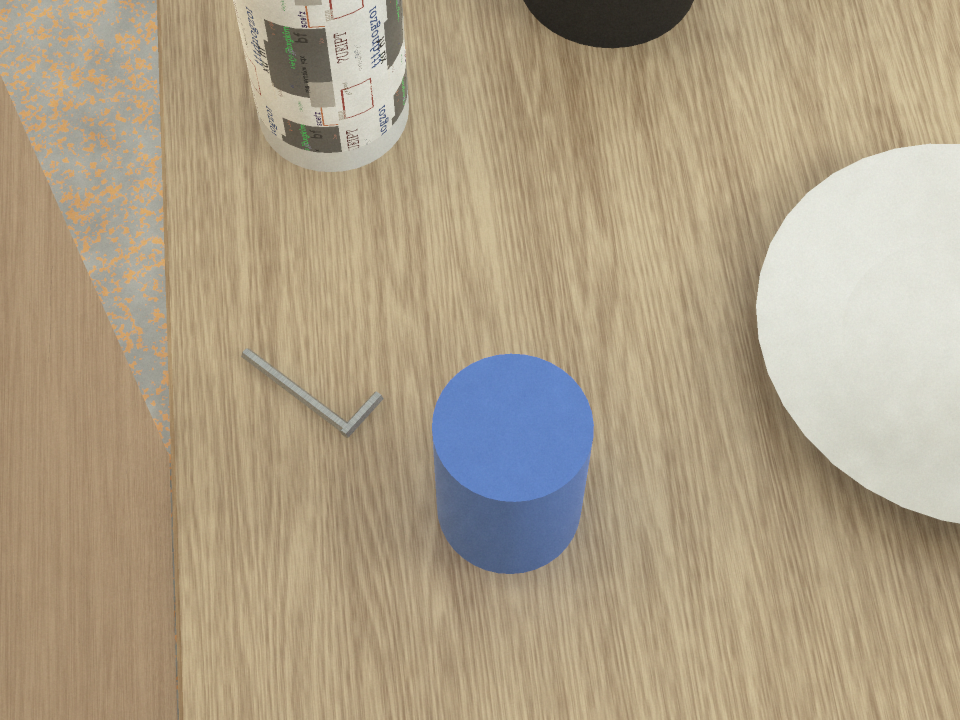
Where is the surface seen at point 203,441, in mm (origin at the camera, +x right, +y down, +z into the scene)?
(-110, 33, 640)

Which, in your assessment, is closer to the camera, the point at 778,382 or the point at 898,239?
the point at 778,382

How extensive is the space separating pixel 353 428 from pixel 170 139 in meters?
0.164

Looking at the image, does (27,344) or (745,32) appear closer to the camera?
(745,32)

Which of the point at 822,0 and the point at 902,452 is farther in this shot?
the point at 822,0

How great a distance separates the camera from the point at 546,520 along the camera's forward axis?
22.50 inches

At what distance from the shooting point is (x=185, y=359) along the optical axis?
65.6cm

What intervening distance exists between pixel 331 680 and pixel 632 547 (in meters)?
0.126

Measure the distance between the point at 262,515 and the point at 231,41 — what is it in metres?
0.231

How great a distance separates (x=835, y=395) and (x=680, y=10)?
0.199 metres

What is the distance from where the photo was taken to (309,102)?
2.135 feet

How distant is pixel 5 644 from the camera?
0.817 metres

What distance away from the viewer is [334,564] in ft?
2.025

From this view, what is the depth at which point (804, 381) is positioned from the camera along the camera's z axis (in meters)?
0.635

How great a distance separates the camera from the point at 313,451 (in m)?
0.638

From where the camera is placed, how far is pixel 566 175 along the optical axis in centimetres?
69.6

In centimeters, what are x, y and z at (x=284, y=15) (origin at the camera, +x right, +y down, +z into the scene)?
(-7.3, -12.9, 60.2)
